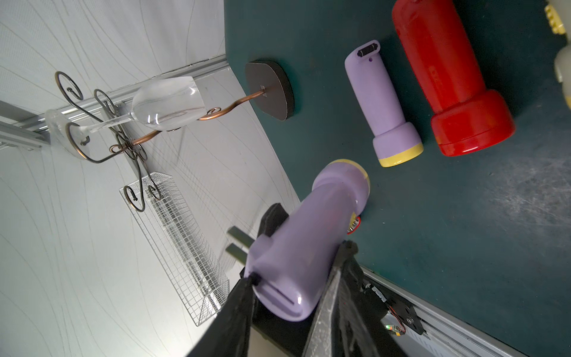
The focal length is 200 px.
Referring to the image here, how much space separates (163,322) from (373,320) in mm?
824

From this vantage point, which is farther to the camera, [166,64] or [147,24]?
[166,64]

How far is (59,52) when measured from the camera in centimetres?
43.1

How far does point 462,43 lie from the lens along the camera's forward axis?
0.139 meters

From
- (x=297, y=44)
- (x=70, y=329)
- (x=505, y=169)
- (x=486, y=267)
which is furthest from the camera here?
(x=70, y=329)

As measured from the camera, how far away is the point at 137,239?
0.627 metres

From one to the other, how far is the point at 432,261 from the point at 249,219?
1.899ft

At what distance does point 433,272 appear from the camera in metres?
0.294

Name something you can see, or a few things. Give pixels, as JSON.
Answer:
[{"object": "purple flashlight", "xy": [311, 243]}]

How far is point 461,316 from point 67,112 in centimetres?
96.5

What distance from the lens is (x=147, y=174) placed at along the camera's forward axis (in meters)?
0.624

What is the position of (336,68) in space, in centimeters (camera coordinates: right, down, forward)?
(6.4, -14.0, 28.3)

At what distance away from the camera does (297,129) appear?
46.8cm

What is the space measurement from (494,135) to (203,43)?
2.372 feet

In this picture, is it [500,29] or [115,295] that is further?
[115,295]

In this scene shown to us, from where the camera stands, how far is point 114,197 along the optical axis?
616 mm

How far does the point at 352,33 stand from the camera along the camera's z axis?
237 mm

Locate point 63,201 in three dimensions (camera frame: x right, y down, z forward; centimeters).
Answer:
(-66.0, 7.2, 57.8)
